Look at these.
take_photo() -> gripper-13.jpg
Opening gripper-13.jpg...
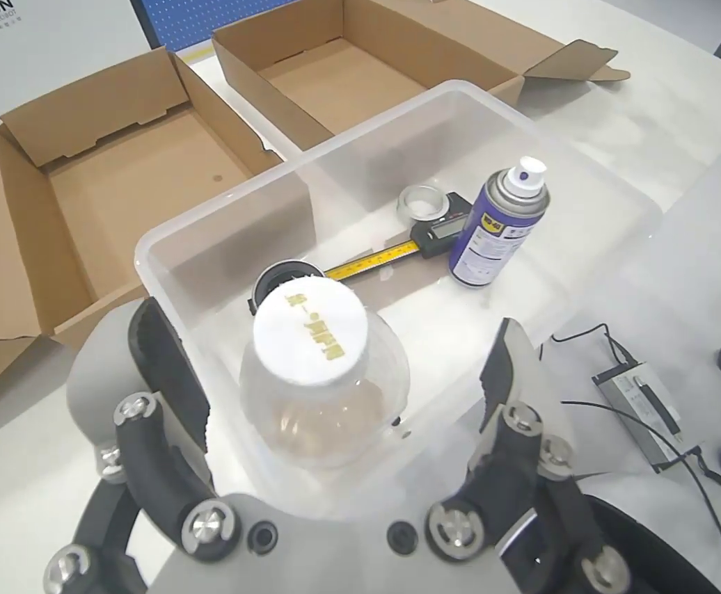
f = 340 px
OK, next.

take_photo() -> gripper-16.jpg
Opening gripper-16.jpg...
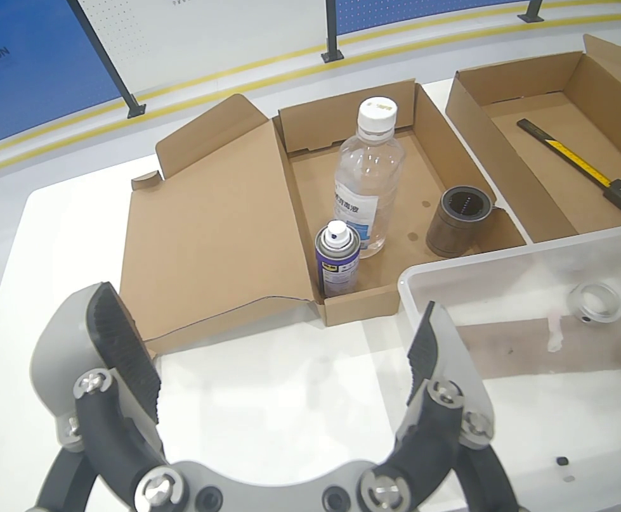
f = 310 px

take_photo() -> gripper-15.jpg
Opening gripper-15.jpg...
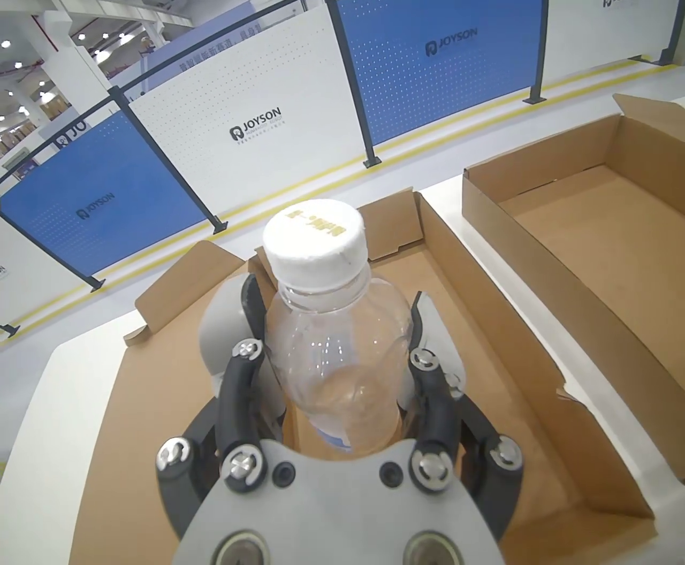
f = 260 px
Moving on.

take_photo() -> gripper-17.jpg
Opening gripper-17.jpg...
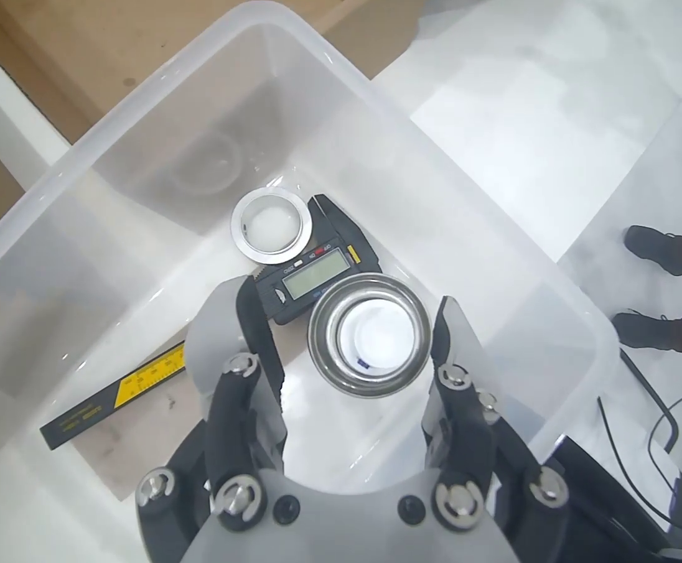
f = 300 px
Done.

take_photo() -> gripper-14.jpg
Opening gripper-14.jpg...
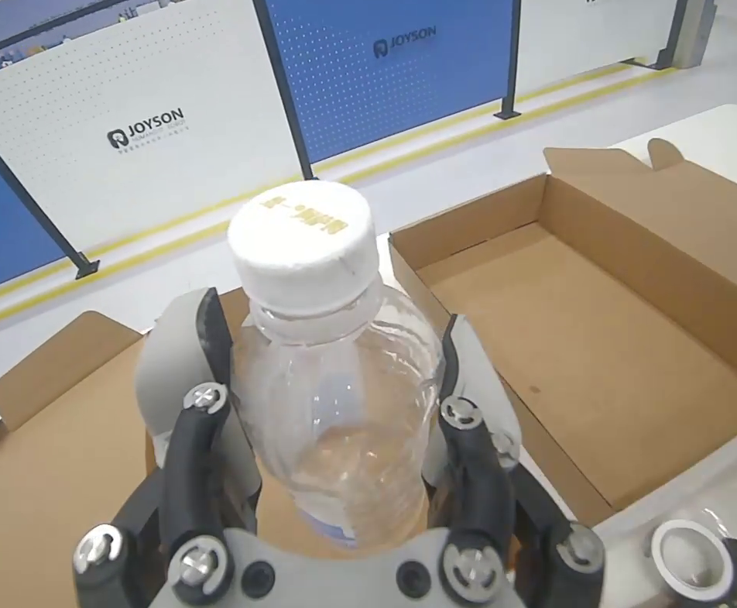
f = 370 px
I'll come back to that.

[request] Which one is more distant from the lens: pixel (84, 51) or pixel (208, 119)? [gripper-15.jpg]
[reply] pixel (84, 51)
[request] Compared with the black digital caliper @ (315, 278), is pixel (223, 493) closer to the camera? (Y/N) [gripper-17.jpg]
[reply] Y
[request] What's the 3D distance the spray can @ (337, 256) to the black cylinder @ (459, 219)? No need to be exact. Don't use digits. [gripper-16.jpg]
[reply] one hundred thirty-nine millimetres
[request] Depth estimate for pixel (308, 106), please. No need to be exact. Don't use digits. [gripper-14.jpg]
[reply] two thousand one hundred seventy millimetres
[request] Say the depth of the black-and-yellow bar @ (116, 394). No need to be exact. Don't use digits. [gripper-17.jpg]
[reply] one hundred seventy-five millimetres
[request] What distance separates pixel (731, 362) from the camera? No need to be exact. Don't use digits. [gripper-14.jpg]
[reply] three hundred twenty-six millimetres
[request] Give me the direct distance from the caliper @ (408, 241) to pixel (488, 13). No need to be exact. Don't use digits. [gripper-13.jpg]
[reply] five hundred thirty millimetres
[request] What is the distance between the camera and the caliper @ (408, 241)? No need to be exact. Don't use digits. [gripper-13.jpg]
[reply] three hundred fifteen millimetres
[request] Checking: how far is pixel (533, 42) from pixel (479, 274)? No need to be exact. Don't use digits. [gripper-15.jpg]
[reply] two thousand seven hundred seventy-five millimetres
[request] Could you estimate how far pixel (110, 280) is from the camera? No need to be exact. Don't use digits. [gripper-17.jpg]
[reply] one hundred fifty-four millimetres
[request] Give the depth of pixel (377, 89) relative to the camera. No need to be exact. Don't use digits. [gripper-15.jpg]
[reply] one thousand eight hundred fifty-one millimetres
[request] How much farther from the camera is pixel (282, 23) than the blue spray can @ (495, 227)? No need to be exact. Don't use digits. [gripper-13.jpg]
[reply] two hundred seventeen millimetres
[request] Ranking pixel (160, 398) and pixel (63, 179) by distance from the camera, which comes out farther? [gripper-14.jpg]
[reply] pixel (63, 179)
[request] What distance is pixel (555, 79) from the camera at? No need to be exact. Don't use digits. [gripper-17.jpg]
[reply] two hundred twenty-eight millimetres
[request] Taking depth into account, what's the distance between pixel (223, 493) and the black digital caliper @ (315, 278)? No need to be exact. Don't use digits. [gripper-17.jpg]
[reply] one hundred thirty-one millimetres
